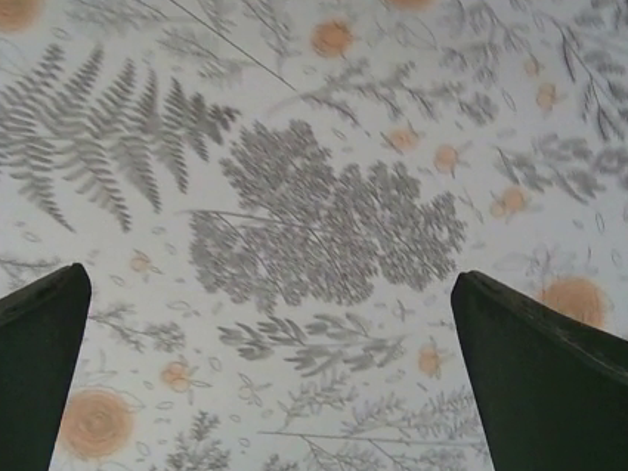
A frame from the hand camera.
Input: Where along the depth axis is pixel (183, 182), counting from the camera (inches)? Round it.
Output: about 12 inches
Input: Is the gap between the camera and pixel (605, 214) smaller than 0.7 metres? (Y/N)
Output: Y
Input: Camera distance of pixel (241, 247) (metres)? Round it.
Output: about 0.32 metres
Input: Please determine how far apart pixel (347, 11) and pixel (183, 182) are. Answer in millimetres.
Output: about 130 millimetres
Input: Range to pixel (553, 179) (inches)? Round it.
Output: about 14 inches
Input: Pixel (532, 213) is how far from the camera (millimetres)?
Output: about 346 millimetres
